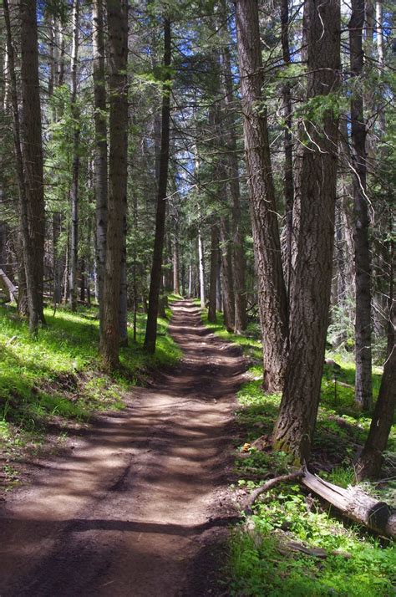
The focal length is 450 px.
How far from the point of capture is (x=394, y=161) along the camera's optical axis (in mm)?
10461

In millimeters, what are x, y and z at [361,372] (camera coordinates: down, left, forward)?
(1635, -3611, 9945)

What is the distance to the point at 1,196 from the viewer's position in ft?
52.0

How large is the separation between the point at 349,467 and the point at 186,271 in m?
71.4

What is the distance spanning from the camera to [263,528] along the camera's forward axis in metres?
4.26

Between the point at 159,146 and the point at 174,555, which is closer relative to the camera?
the point at 174,555

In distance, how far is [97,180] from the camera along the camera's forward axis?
40.5 ft

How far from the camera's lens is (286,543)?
13.6 ft

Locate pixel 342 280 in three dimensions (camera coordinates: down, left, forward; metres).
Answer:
(-0.99, -7.90, 24.67)

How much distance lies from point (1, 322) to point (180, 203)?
38.4ft

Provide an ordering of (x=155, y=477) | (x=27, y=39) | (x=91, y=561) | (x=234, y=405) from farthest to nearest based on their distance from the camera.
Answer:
(x=27, y=39) → (x=234, y=405) → (x=155, y=477) → (x=91, y=561)

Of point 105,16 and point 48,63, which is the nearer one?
point 105,16

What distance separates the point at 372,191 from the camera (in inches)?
303

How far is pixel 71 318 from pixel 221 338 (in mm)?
7846

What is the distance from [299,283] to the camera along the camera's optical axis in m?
5.68

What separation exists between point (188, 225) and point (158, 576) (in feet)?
66.7

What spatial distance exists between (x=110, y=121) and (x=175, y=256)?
35174 mm

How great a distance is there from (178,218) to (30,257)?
14.2 meters

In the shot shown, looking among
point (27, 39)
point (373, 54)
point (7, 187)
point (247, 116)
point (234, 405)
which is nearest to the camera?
point (247, 116)

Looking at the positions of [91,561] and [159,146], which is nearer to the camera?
[91,561]

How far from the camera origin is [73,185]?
703 inches

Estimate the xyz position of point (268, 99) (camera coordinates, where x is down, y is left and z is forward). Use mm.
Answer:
(-3839, -1366, 8703)

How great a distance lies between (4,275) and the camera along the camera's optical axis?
1616 centimetres
